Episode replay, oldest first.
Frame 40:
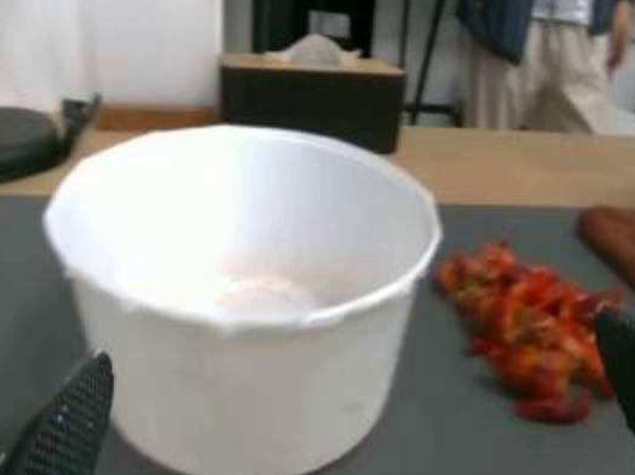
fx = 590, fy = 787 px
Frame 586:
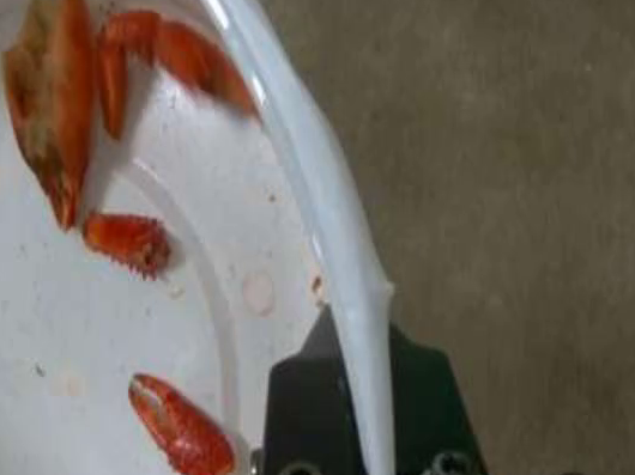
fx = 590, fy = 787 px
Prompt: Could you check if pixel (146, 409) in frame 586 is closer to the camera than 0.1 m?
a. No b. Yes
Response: a.

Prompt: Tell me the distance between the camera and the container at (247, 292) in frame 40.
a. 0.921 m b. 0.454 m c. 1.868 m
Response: b.

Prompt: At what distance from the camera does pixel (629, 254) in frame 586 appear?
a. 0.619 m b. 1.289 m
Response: a.

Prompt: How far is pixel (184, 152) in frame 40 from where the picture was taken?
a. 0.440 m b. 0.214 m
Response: a.

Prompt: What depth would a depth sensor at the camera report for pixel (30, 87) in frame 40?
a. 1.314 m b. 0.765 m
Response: b.

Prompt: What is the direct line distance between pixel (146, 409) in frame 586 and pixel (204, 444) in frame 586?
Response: 0.023 m

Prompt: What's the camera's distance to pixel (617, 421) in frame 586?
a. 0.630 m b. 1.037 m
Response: a.

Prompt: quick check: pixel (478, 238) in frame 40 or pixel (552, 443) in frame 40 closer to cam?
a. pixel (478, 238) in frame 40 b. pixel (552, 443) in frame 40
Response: b.

